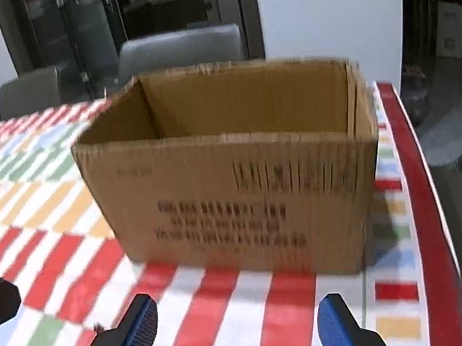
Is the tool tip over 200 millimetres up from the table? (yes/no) No.
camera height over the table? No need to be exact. 255 millimetres.
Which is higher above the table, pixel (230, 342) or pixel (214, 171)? Pixel (214, 171).
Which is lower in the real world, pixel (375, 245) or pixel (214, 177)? Pixel (375, 245).
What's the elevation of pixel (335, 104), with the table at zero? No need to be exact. 104 millimetres.
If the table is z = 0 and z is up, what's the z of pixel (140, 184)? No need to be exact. 114 millimetres.
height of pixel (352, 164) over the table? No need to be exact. 131 millimetres.
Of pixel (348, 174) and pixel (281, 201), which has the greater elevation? Pixel (348, 174).
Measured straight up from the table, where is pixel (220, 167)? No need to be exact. 128 millimetres.
